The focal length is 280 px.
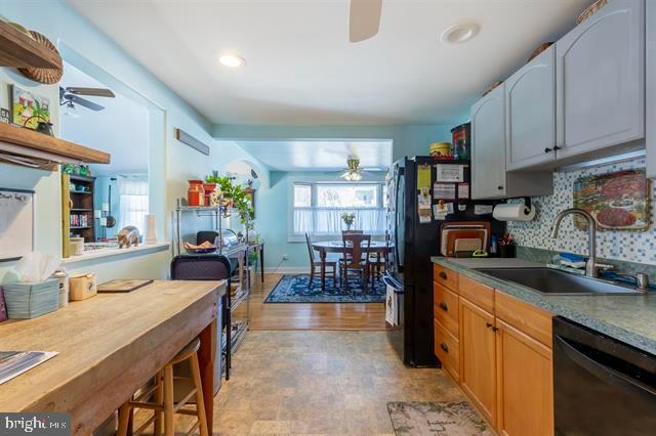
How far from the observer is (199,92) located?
7.79 feet

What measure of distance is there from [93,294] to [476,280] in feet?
6.71

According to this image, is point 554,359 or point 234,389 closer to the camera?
point 554,359

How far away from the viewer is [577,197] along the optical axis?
1661 millimetres

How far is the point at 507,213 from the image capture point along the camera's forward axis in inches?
79.7

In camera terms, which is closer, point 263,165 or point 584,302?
point 584,302

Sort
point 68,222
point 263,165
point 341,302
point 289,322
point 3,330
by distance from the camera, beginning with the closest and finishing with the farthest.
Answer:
point 3,330, point 68,222, point 289,322, point 341,302, point 263,165

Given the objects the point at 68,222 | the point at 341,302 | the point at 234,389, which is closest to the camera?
the point at 68,222

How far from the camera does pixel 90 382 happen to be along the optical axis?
2.38 feet

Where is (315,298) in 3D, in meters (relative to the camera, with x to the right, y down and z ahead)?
(-0.19, 1.18, 4.08)

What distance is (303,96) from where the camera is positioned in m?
2.41

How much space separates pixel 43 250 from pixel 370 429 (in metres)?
1.92

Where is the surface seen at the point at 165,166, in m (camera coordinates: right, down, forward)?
(-1.32, -0.42, 2.27)

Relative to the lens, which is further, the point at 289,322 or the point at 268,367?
the point at 289,322

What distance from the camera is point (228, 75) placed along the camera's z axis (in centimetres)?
206

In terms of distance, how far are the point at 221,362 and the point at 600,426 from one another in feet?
6.83

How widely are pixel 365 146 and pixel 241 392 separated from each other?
3.13 metres

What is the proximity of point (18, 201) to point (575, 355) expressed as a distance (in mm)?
2230

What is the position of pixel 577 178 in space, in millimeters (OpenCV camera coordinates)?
(1498, -237, 1672)

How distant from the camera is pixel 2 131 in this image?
2.75ft

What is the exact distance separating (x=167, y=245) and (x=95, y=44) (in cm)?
138

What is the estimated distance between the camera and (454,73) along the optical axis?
6.66ft

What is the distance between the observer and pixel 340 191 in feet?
20.1
